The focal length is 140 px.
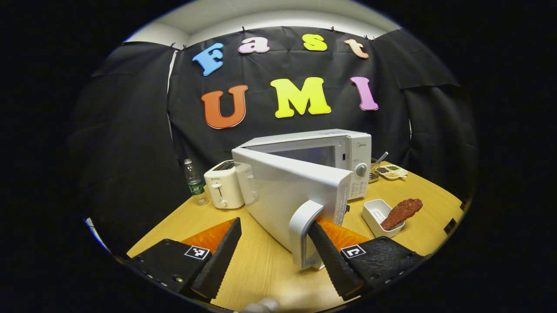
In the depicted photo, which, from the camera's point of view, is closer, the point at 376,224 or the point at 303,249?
the point at 303,249

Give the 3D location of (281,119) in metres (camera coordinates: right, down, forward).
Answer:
(0.026, -0.256, 0.776)

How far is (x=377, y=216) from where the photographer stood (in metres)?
0.27

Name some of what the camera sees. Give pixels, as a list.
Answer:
- white microwave oven (324,152)
- small white tray (375,215)
- wooden table (261,265)

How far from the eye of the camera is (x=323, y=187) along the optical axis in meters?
0.12

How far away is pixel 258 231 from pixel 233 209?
0.16 metres

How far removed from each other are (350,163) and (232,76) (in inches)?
33.64

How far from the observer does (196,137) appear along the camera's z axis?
2.433ft

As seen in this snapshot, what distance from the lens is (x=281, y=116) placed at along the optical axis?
773 millimetres

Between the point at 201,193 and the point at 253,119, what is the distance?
0.53m

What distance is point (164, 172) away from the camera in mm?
636

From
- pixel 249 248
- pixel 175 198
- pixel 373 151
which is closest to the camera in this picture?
pixel 249 248

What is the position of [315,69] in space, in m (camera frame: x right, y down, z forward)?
(0.251, -0.659, 0.709)

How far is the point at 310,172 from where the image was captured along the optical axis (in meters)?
0.14

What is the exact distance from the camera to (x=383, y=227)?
8.50 inches

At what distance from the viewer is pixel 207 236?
9.1cm

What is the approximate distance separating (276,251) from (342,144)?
1.173 feet

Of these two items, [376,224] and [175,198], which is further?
[175,198]
